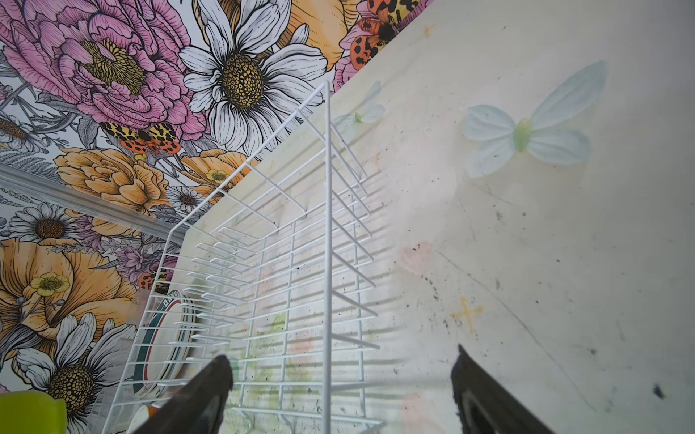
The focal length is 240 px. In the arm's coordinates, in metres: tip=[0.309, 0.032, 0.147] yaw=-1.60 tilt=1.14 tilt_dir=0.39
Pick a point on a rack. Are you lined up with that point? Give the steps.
Rack: pixel (271, 281)
Spot straight below the gripper: (459, 371)
Offset right in the picture ≈ -0.269 m
Offset up in the picture ≈ 0.126 m
Picture right, in the arm's axes = (cos(yaw), sin(yaw)) = (cos(-1.60), sin(-1.60)) = (-0.029, -1.000)
Picture up, in the arm's axes = (-sin(yaw), cos(yaw)) = (1.000, -0.029)
Move = offset right × picture right + offset up × picture up = -0.269 × (-0.029, -1.000) + 0.126 × (1.000, -0.029) = (0.134, 0.265) m
Goal = tip + move = (0.309, 0.032) + (0.134, 0.265) = (0.443, 0.297) m
Length of the move = √(0.134² + 0.265²) = 0.297 m
Lined up (within 0.02 m)? 0.297 ≥ 0.02, so no
